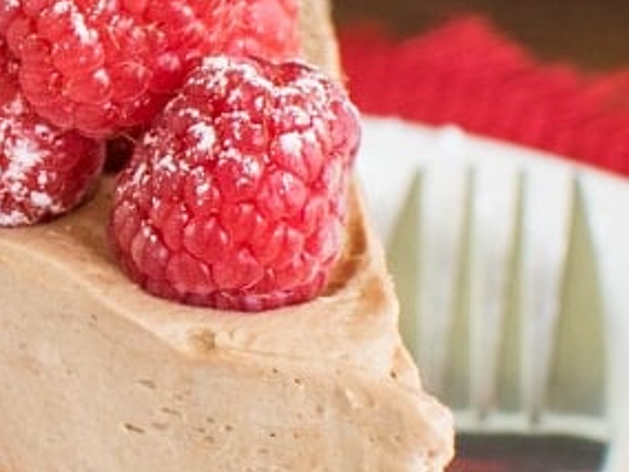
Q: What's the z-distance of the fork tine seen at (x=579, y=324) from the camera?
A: 36.2 centimeters
